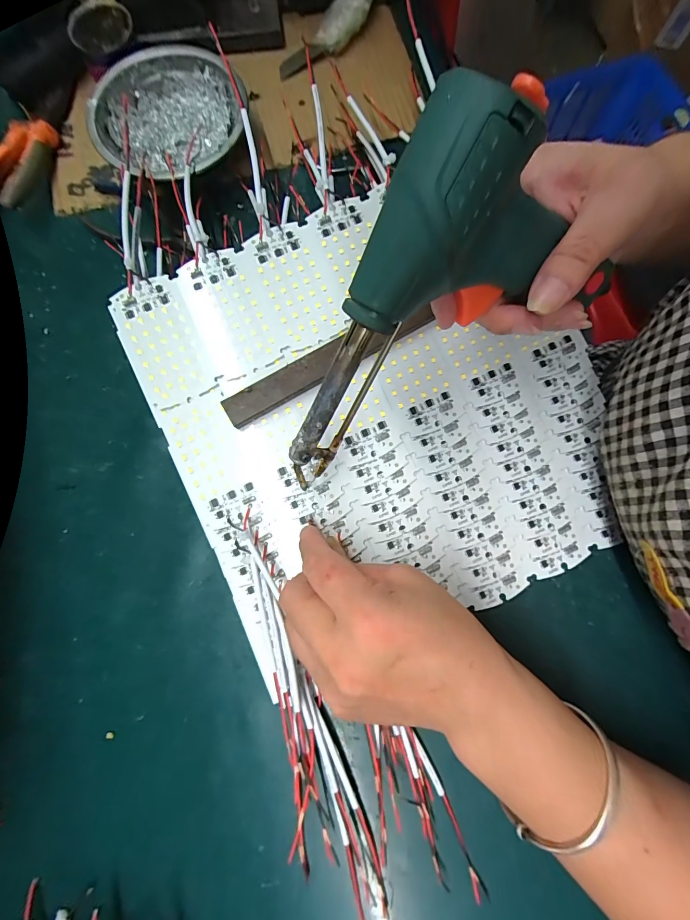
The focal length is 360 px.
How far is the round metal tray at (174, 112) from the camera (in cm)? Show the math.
Edges: (86, 120), (242, 120)
Physical size: about 13.2 cm
Size in the image = 242 - 86 = 156 px
Distance from the camera = focal length * physical size / size in the image = 360 * 13.2 / 156 = 30.5 cm
